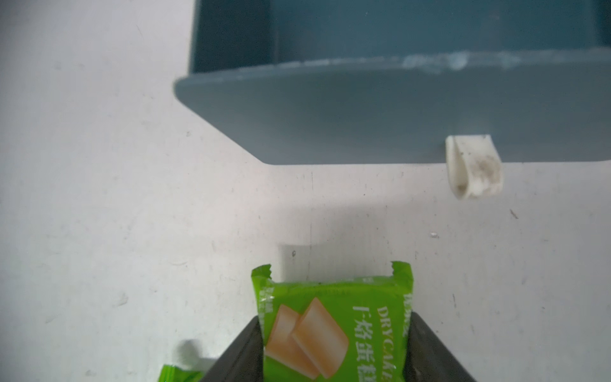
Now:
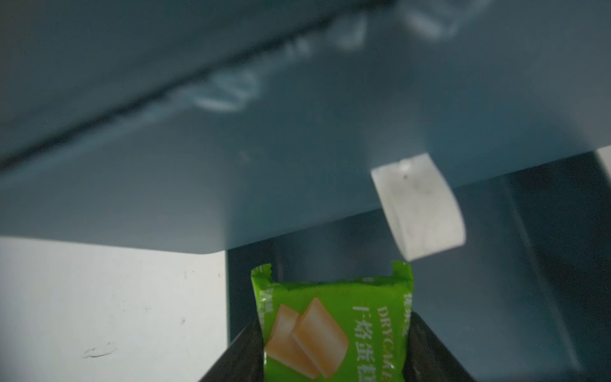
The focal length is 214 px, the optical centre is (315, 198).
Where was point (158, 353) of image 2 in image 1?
[109, 33]
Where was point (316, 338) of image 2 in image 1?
moved
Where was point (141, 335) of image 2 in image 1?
[83, 11]
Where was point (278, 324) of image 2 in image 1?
moved
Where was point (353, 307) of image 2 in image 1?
moved
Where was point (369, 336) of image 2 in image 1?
moved
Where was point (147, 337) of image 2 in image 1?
[92, 15]
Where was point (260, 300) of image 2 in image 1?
moved
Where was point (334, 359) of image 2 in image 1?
moved
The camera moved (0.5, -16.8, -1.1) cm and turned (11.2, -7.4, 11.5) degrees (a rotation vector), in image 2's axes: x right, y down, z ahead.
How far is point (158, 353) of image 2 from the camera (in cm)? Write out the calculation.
In image 1: (109, 33)
Lens distortion: small, but non-square pixels can throw off triangulation
Estimated depth ≈ 18.4 cm
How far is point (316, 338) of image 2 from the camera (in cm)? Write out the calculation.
In image 1: it moved, so can't triangulate
Estimated depth ≈ 6.8 cm
